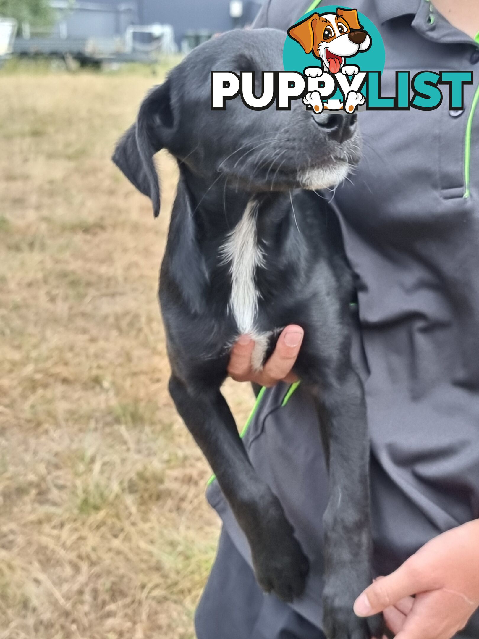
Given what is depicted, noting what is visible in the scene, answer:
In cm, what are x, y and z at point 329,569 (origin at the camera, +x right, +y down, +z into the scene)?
(15, 42, 117)

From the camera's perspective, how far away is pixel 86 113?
9023mm

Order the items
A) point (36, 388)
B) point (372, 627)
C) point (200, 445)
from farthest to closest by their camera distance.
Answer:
1. point (36, 388)
2. point (200, 445)
3. point (372, 627)

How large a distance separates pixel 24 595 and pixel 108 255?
2746 millimetres

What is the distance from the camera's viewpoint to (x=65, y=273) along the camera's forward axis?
166 inches

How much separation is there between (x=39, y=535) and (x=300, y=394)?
1.38 m

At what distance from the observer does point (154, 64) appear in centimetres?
1739

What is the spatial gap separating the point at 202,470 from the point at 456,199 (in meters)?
1.85

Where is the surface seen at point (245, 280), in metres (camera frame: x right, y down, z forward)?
(0.01, -0.08, 1.35)

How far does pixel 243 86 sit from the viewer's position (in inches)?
50.9

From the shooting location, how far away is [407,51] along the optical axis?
3.81ft

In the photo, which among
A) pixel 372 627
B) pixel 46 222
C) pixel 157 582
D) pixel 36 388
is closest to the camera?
pixel 372 627

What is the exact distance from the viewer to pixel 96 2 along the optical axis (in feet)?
82.9

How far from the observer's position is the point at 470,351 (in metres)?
1.08

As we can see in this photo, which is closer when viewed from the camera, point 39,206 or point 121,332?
point 121,332

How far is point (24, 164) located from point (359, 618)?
20.3 ft

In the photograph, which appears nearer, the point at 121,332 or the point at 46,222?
the point at 121,332

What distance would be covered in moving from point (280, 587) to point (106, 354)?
2257 mm

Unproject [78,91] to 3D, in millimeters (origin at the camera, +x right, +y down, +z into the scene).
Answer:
(-2644, -3740, 11336)

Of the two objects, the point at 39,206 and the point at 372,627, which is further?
the point at 39,206

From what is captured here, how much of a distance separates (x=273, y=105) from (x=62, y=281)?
3085mm

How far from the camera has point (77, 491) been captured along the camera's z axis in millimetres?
2451

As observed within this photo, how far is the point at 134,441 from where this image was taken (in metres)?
2.76
